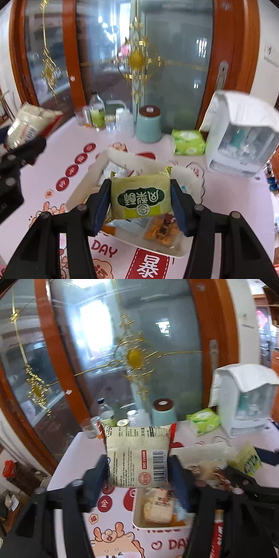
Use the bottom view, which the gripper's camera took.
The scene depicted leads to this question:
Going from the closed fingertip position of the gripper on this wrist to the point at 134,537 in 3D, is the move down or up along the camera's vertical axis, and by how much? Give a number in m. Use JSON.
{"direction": "down", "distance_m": 0.289}

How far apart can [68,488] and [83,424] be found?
63.0 centimetres

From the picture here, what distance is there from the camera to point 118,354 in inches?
19.98

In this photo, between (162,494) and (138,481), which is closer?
(138,481)

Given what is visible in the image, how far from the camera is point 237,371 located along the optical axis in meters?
0.33

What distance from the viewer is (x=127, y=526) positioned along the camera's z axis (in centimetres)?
28.8

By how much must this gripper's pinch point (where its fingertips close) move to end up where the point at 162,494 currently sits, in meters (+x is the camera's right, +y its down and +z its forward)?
(0.068, 0.170, 0.192)

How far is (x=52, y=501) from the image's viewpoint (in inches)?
2.15

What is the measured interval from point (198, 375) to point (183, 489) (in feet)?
1.92

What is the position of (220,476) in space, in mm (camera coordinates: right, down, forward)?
(224, 156, 287)

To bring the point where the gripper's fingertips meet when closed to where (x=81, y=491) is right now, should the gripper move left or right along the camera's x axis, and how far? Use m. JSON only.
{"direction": "left", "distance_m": 0.032}

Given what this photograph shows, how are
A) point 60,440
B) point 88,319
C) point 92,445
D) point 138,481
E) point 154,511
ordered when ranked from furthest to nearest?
1. point 60,440
2. point 92,445
3. point 88,319
4. point 154,511
5. point 138,481

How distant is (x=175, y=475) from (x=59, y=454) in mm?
1220

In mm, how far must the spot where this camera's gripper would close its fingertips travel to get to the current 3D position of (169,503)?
265

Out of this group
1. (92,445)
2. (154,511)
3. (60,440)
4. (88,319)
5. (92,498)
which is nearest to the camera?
(92,498)

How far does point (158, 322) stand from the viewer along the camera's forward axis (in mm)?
424

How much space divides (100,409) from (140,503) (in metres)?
0.42

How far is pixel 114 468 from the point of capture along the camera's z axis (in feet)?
0.33

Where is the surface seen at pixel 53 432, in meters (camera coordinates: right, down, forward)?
(-0.664, 0.099, 0.853)

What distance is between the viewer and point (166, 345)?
0.48 metres

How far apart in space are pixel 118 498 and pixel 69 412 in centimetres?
60.1

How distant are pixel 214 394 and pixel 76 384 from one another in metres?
0.64

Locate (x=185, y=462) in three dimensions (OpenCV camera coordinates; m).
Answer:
(0.163, 0.154, 0.424)

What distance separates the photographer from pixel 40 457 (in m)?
0.98

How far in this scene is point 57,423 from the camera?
2.618 feet

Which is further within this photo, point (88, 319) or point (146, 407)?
point (146, 407)
